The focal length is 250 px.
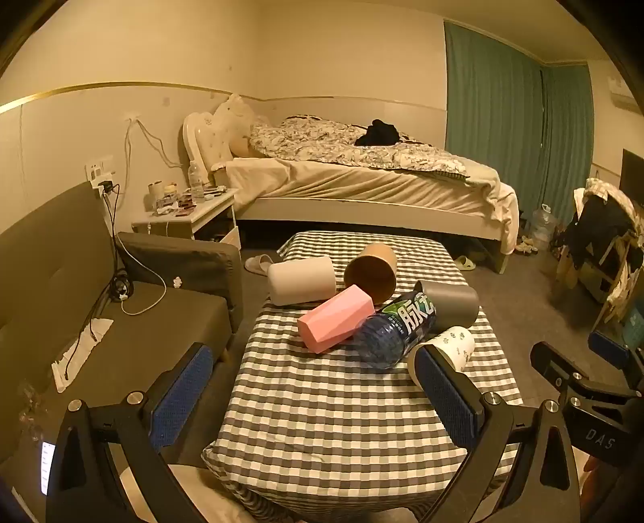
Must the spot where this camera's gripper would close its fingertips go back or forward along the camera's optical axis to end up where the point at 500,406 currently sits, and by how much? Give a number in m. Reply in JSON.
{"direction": "back", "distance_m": 0.074}

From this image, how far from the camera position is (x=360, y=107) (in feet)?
7.198

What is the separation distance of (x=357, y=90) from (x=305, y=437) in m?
2.893

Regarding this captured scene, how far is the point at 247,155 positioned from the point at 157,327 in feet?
4.402

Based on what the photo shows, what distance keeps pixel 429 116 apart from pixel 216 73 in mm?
2187

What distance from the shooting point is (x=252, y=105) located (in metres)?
2.039

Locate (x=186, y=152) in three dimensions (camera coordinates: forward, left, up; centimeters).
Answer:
(117.1, 72.7, 70.9)

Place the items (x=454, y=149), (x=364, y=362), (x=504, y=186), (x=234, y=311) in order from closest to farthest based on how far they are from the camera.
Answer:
(x=364, y=362), (x=234, y=311), (x=504, y=186), (x=454, y=149)

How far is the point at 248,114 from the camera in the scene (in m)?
1.841

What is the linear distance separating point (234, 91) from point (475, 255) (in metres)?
2.365

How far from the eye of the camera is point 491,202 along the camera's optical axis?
1.124m

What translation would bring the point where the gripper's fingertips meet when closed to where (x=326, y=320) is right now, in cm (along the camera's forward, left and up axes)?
(17.5, -1.7, -2.1)

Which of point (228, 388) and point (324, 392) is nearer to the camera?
point (324, 392)

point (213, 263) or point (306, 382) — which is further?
point (213, 263)

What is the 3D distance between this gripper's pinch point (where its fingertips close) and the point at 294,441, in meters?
0.166

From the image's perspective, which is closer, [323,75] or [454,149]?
[323,75]

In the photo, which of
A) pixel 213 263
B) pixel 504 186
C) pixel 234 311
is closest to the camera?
pixel 213 263

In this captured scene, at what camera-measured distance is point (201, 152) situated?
1256 mm

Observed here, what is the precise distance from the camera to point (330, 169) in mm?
1265

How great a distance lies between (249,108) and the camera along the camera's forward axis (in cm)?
184.5

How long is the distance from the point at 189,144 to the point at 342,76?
1935 mm

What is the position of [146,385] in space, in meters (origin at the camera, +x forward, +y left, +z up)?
(0.455, 0.401, -0.265)

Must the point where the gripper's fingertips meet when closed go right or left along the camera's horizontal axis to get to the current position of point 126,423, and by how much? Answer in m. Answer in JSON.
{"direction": "left", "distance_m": 0.058}

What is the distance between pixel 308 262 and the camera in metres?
0.386

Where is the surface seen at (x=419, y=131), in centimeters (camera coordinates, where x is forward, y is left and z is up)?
(222.8, -118.3, 159.8)

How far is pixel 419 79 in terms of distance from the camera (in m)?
1.879

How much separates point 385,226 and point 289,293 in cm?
110.6
